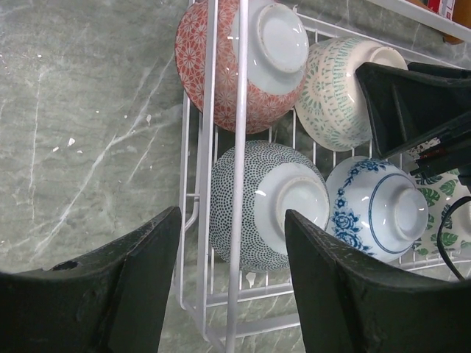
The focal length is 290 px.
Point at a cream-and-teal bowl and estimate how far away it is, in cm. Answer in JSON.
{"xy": [331, 104], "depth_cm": 25.2}
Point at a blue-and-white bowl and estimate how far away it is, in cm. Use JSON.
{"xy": [378, 207], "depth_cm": 25.6}
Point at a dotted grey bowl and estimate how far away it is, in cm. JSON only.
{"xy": [283, 180], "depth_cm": 21.0}
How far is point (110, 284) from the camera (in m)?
0.075
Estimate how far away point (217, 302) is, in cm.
27.4
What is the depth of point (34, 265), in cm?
22.4
